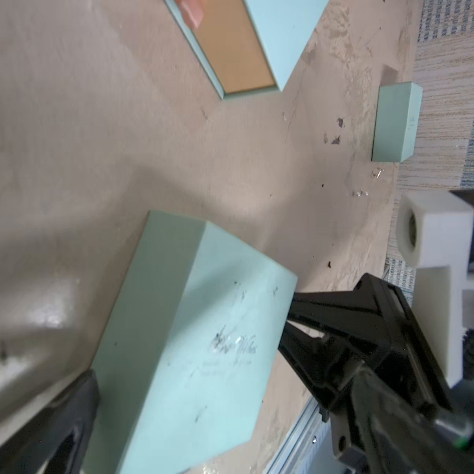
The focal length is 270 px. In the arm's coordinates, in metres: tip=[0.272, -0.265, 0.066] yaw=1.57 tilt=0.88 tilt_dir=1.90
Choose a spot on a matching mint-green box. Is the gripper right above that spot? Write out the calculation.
Matching mint-green box: pixel (394, 123)
Going straight down, the gripper lands at: (207, 365)
Error right in the picture ≈ 0.332 m
Error up in the picture ≈ 0.118 m
Picture right, in the arm's axes = (cos(yaw), sin(yaw)) = (cos(1.57), sin(1.57)) = (0.001, 1.000)
Picture up, in the arm's axes = (-sin(yaw), cos(yaw)) = (-1.000, 0.001)
Move = error right × picture right + error up × picture up = 0.332 × (0.001, 1.000) + 0.118 × (-1.000, 0.001) = (-0.118, 0.332) m
Goal = tip + move = (0.272, -0.265) + (-0.118, 0.332) = (0.154, 0.067) m
Distance to move = √((-0.118)² + 0.332²) = 0.352 m
Lined up (within 0.02 m)? 0.352 ≥ 0.02, so no
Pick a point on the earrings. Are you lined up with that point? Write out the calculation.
Earrings: pixel (360, 192)
Going straight down, the gripper lands at: (207, 365)
Error right in the picture ≈ 0.299 m
Error up in the picture ≈ 0.040 m
Picture right, in the arm's axes = (cos(yaw), sin(yaw)) = (cos(1.57), sin(1.57)) = (0.001, 1.000)
Picture up, in the arm's axes = (-sin(yaw), cos(yaw)) = (-1.000, 0.001)
Move = error right × picture right + error up × picture up = 0.299 × (0.001, 1.000) + 0.040 × (-1.000, 0.001) = (-0.040, 0.299) m
Goal = tip + move = (0.272, -0.265) + (-0.040, 0.299) = (0.232, 0.034) m
Distance to move = √((-0.040)² + 0.299²) = 0.302 m
Lined up (within 0.02 m)? 0.302 ≥ 0.02, so no
